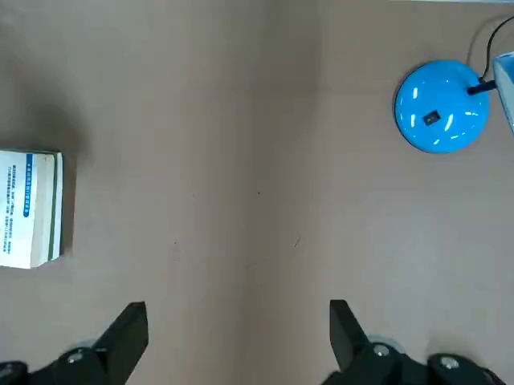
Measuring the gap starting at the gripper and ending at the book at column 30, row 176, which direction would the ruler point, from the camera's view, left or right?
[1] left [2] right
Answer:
[1] left
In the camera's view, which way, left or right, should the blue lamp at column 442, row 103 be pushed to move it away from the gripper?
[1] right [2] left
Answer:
[1] right
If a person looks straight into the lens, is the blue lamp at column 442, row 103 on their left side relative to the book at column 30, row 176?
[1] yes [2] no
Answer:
[1] yes
